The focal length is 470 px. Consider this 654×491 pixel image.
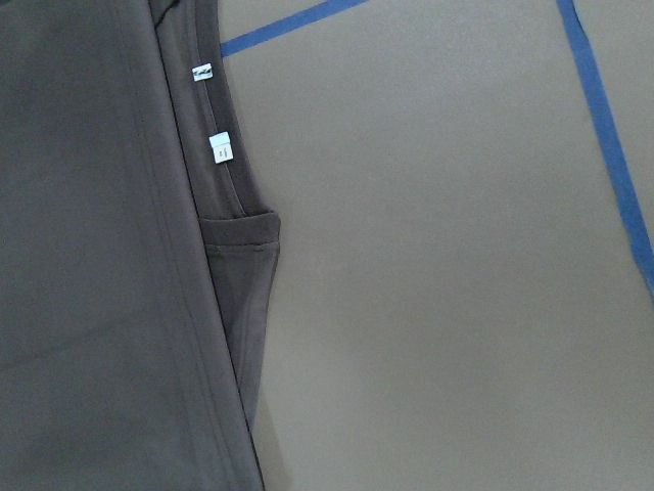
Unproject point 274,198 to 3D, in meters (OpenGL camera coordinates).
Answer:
(-0.034, 0.029, -0.300)

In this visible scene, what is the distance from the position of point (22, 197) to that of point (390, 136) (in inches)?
10.83

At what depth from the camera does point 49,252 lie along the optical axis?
34.1cm

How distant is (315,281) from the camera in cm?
29.0

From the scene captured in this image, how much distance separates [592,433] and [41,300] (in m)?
0.362

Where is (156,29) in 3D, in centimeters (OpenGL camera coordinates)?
(-12.0, 15.0, -33.0)

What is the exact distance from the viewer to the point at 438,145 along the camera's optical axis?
0.904 feet

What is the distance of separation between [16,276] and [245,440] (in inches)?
8.31

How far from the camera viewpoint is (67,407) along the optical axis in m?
0.328

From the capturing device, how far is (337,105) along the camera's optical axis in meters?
0.293

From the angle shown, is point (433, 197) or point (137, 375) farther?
point (137, 375)

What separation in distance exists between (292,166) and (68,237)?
0.568ft

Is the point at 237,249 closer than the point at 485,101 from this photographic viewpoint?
No

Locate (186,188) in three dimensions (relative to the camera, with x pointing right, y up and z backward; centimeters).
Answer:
(-9.4, 3.6, -31.2)

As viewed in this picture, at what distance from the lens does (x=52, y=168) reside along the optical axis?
1.135 ft

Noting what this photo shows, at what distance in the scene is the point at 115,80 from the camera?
1.100 feet

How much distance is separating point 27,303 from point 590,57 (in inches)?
15.72

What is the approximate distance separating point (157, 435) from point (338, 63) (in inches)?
10.45

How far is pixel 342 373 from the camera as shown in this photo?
28.3 cm

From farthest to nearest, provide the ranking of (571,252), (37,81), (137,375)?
(37,81), (137,375), (571,252)

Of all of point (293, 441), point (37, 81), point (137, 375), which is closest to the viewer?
point (293, 441)

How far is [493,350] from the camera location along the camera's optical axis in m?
0.262

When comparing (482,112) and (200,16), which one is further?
(200,16)
